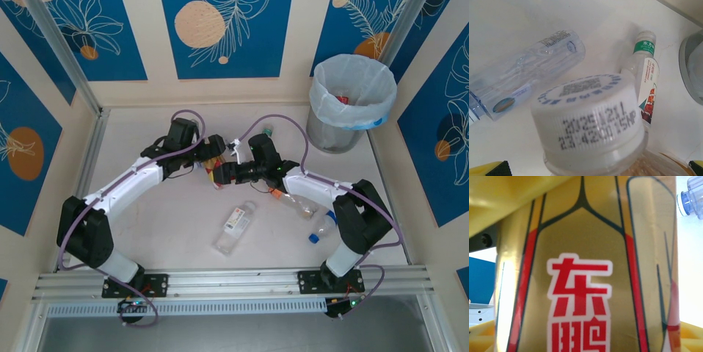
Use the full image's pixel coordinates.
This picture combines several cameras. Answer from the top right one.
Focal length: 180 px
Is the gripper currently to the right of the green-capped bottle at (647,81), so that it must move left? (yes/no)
No.
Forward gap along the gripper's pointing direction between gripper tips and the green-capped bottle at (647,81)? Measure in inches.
8
